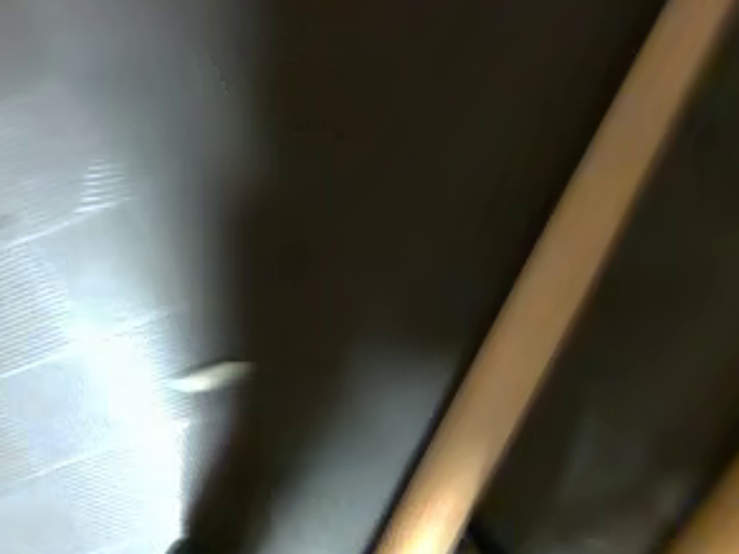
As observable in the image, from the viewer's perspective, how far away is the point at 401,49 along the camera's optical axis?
7.7 cm

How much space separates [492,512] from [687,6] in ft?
0.191

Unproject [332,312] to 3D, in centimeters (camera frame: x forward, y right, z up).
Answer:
(8.7, -0.4, -0.4)

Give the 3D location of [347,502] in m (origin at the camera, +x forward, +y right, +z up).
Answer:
(0.096, -0.003, -0.026)

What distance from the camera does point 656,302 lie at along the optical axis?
0.086 metres

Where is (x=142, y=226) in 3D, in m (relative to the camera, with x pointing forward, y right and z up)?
(0.083, -0.023, 0.005)

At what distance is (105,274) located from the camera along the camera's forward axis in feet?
0.279

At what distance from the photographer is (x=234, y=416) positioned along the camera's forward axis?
0.301ft

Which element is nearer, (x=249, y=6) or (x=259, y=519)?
(x=249, y=6)

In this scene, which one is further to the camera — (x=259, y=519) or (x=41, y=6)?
(x=259, y=519)

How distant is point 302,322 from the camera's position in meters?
0.087

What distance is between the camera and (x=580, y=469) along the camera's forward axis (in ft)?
0.309

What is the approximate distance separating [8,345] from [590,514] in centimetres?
6.9

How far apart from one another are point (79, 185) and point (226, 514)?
1.67 inches

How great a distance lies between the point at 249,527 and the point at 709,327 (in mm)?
57

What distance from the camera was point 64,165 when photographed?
8.0 cm

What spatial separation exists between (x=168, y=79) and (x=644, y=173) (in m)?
0.046

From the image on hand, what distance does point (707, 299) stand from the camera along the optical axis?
8.6cm

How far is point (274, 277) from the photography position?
0.280 ft

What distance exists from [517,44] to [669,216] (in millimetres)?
23
